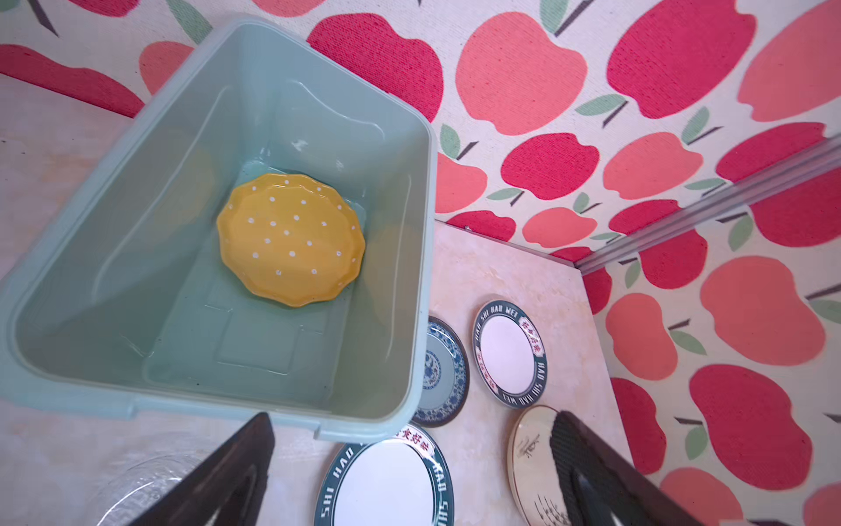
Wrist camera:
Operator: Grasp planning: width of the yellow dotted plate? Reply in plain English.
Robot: Edge to edge, the yellow dotted plate spans 19.4 cm.
